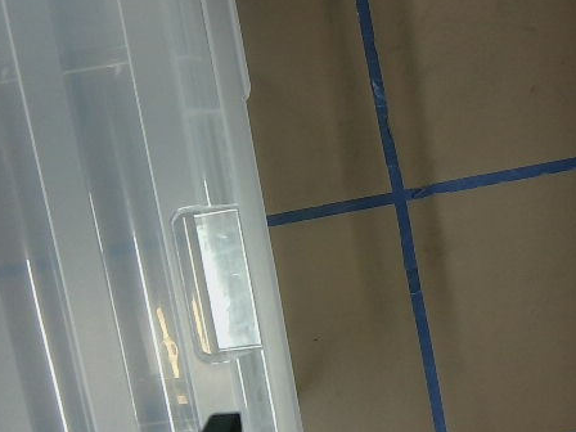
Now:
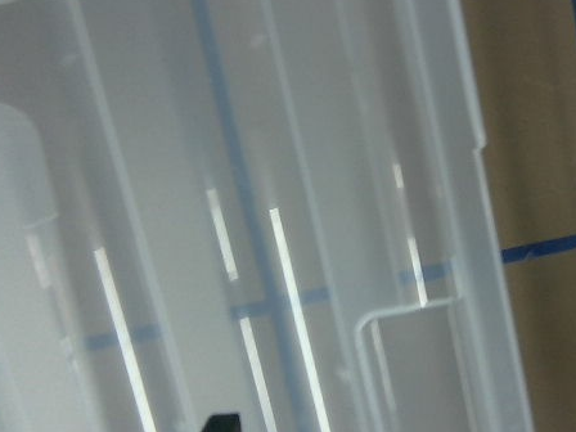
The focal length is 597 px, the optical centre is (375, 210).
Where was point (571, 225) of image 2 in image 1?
out of view
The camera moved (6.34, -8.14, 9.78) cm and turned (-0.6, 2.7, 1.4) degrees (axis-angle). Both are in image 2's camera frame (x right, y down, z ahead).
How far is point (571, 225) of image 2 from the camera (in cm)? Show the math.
Same point in image 1: out of view, so can't triangulate
Depth by eye ≈ 40.2 cm
